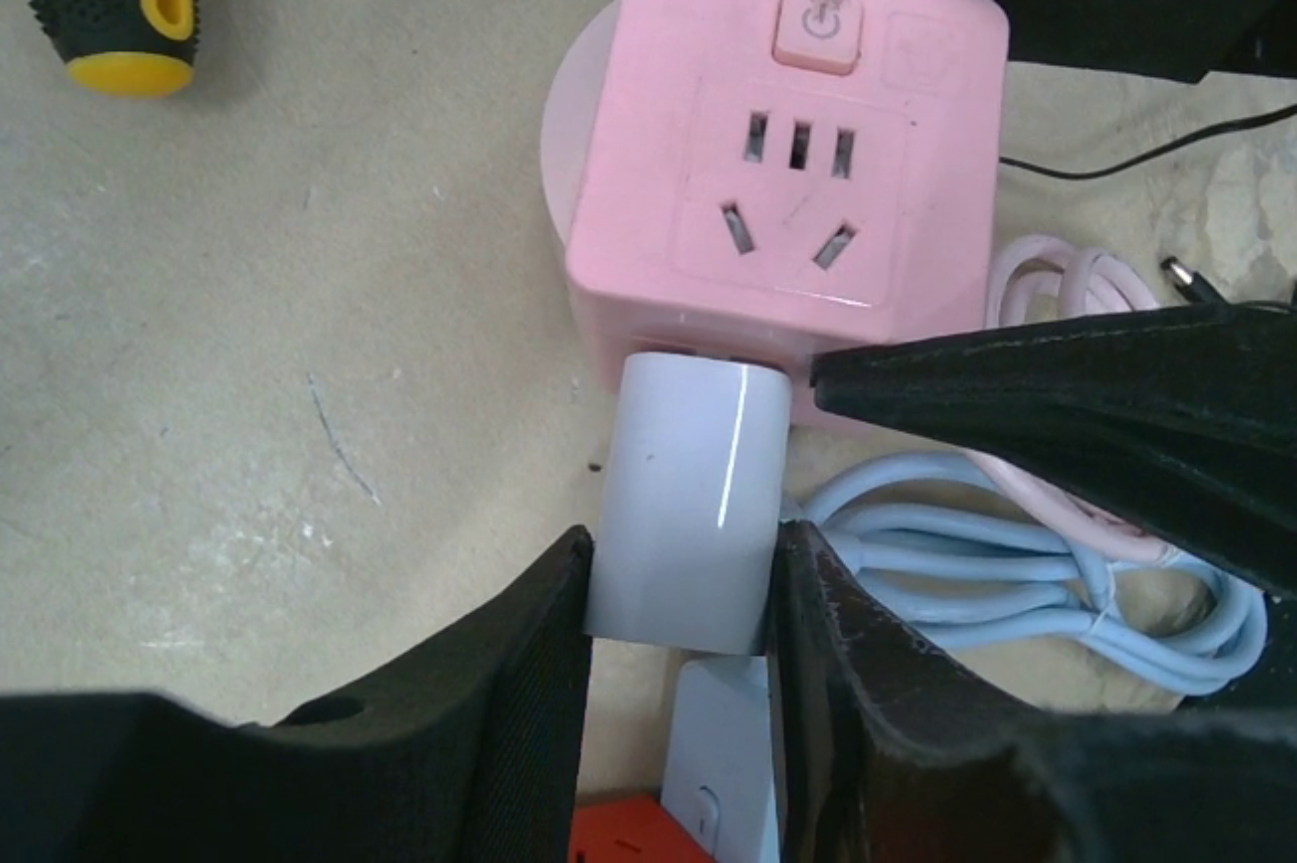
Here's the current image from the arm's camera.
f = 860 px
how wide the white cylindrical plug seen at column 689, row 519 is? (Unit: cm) 2.6 centimeters
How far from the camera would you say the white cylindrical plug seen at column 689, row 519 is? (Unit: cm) 12.2 centimeters
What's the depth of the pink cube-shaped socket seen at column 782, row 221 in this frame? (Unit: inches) 4.7 inches
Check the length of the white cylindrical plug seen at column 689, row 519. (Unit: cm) 4.0 centimeters
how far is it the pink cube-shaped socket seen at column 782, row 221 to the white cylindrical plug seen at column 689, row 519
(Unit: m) 0.044 meters
